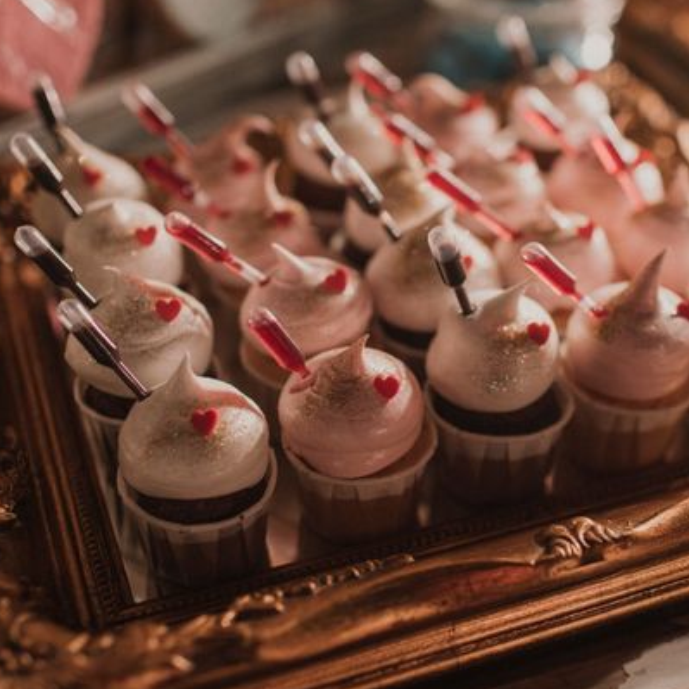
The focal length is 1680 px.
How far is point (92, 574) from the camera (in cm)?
53.4
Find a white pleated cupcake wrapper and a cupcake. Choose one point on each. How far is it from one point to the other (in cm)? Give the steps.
White pleated cupcake wrapper: at (204, 539), depth ≈ 53.4 cm
Cupcake: at (197, 479), depth ≈ 52.3 cm
Offset in the image plane ≈ 2.0 cm
Depth offset = 53.4 - 52.3 = 1.1 cm
Distance = sqrt(offset in the image plane^2 + depth offset^2) = sqrt(2.0^2 + 1.1^2) = 2.3 cm
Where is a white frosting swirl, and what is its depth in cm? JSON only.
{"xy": [632, 341], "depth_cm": 56.4}
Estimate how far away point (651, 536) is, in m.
0.526
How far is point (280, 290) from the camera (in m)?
0.579
